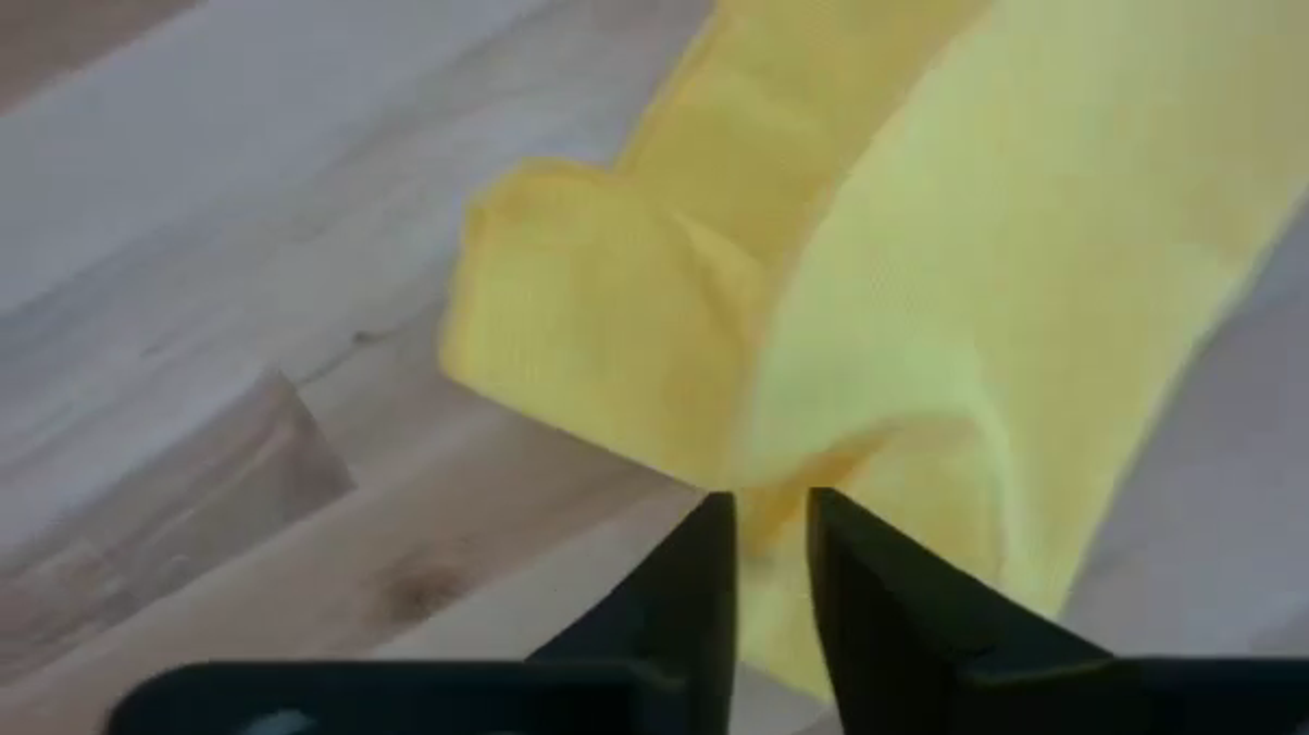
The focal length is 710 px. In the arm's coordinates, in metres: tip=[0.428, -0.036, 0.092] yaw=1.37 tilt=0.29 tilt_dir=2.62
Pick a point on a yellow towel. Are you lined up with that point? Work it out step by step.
Yellow towel: pixel (877, 292)
Where the gripper would land: (708, 440)
Gap right in the image ≈ 0.043 m
Gap up in the image ≈ 0.041 m
Image right, in the arm's axes = (cos(yaw), sin(yaw)) = (cos(1.37), sin(1.37)) = (0.199, 0.980)
Image up, in the arm's axes = (-sin(yaw), cos(yaw)) = (-0.980, 0.199)
Move = gap right × image right + gap up × image up = 0.043 × (0.199, 0.980) + 0.041 × (-0.980, 0.199) = (-0.032, 0.050) m
New position = tip + move = (0.428, -0.036) + (-0.032, 0.050) = (0.396, 0.014) m
Distance to move = √((-0.032)² + 0.050²) = 0.059 m
Lined up (within 0.02 m)? 0.059 ≥ 0.02, so no
